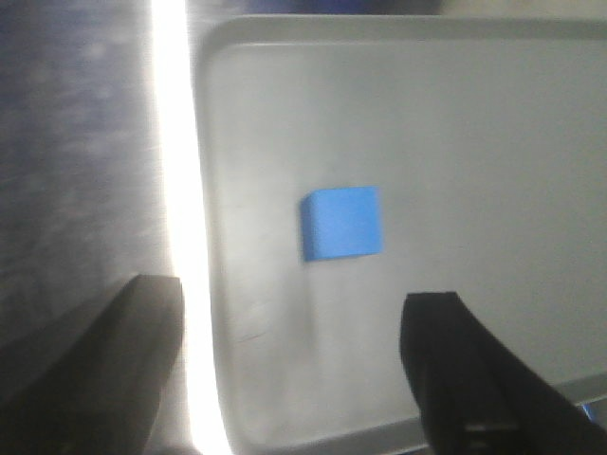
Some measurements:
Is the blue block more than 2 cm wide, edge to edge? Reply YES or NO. YES.
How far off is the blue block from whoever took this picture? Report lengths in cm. Roughly 23.2 cm from the viewpoint.
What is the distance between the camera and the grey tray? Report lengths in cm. Estimated at 30.2 cm.
